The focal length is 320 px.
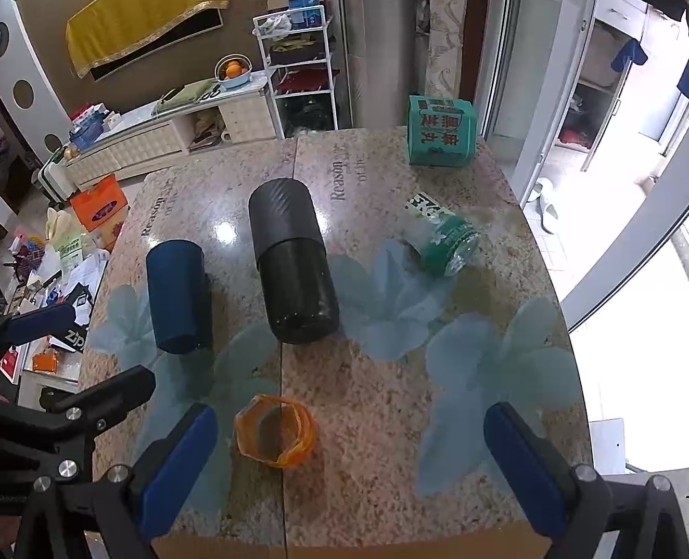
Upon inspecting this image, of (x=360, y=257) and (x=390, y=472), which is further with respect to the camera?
(x=360, y=257)

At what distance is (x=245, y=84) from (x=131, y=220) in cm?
138.5

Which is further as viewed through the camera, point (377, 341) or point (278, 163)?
point (278, 163)

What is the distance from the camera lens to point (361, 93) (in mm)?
1458

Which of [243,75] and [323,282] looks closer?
[323,282]

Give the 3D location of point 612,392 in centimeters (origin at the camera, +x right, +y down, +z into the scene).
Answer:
(84.5, 32.8, 69.0)

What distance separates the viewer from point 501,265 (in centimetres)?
35.8

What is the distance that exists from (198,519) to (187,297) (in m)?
0.24

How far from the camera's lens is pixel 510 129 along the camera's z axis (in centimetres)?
143.0

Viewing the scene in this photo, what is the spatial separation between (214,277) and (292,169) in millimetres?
213

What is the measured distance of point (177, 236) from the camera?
1.431 feet

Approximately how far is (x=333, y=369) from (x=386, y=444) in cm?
9.2

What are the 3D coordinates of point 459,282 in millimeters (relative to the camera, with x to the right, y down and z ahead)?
(132, 2, 350)

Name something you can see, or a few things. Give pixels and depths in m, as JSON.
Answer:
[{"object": "stone table", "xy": [454, 510], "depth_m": 0.225}]

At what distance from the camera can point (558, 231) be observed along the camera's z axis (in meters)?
1.31

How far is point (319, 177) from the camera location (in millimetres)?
463

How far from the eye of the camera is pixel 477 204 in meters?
0.41

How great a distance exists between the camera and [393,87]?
140.1cm
